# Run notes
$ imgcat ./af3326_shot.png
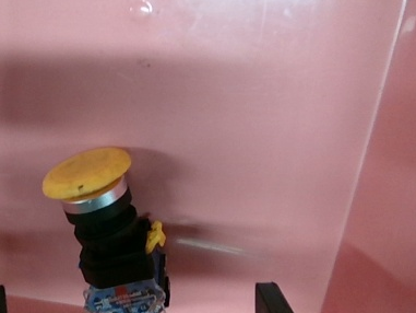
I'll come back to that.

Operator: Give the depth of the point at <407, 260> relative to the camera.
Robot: Roughly 161 mm.
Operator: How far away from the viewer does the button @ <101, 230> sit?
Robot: Roughly 174 mm.
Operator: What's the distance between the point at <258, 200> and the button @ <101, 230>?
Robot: Roughly 75 mm.
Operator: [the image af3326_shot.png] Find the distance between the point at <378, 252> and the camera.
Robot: Roughly 178 mm.
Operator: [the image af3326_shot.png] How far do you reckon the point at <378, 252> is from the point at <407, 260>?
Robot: Roughly 18 mm.
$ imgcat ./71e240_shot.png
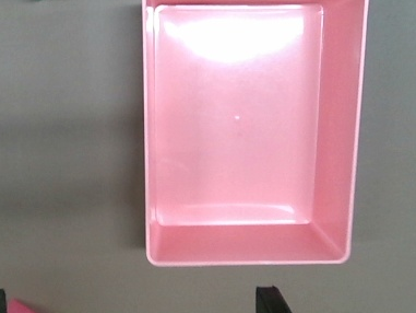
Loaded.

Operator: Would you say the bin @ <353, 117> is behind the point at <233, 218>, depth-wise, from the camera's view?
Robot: No.
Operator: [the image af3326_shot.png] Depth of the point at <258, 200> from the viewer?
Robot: Roughly 204 mm.
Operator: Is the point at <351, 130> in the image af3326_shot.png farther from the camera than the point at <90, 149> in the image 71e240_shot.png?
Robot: No.
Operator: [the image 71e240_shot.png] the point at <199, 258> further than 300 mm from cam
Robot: Yes.
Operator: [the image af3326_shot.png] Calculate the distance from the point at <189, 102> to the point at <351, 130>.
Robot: Roughly 73 mm.
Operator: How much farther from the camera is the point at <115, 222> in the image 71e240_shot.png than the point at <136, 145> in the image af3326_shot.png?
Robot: 396 mm.
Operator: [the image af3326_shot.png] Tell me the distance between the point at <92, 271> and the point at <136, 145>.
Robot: Roughly 59 mm.
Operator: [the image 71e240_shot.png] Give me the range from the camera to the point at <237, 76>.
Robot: Roughly 561 mm.
